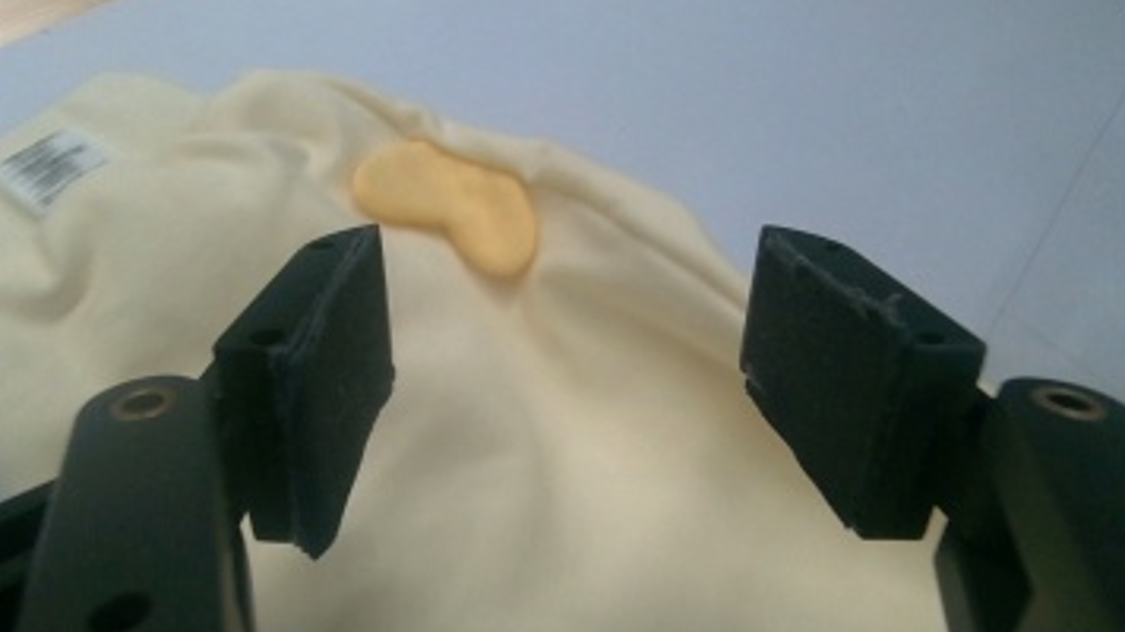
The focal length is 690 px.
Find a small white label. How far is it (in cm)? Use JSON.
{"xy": [48, 165], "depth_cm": 14.1}
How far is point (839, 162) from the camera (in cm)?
25.3
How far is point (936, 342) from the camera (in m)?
0.08
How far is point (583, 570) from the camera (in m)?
0.14
